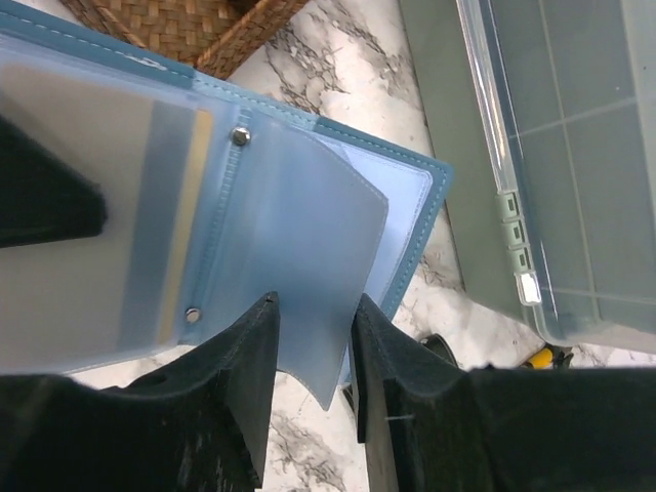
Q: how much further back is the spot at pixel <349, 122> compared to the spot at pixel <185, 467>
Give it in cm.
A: 29.2 cm
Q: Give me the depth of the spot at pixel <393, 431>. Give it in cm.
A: 6.2 cm
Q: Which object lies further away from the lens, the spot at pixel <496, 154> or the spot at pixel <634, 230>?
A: the spot at pixel <496, 154>
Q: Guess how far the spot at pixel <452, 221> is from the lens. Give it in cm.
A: 37.8 cm
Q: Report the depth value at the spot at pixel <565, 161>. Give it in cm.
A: 24.6 cm
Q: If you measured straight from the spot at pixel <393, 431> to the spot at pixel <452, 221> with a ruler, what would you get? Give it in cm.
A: 33.7 cm
